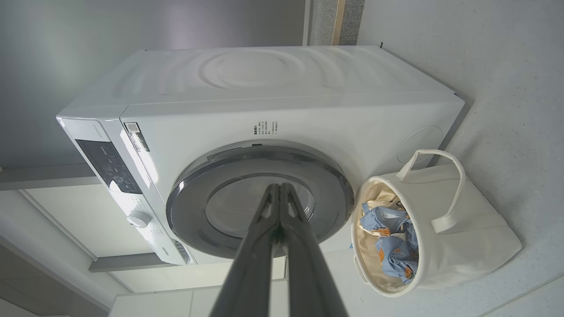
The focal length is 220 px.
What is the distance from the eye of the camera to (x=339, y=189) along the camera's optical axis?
0.511 metres

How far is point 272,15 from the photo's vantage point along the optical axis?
1.105m

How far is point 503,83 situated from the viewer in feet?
1.304

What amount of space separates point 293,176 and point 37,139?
176.6 cm

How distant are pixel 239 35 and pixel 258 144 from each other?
950 millimetres

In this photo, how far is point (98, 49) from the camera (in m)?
1.069

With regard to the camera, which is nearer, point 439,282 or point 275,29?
point 439,282

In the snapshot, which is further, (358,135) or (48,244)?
(48,244)

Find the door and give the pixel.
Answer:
(257,197)

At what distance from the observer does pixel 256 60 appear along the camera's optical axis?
2.003ft

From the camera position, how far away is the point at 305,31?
3.740ft

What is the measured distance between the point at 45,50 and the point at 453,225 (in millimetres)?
1756

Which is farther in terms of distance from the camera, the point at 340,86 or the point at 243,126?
the point at 340,86

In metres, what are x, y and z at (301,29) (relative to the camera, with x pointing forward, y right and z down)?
(1.161, 0.115, -0.685)

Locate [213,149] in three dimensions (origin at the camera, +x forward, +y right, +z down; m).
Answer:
(0.447, -0.137, -0.015)

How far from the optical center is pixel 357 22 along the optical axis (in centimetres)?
88.5

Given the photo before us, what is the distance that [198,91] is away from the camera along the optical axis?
45.8cm

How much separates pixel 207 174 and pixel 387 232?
42.0 cm
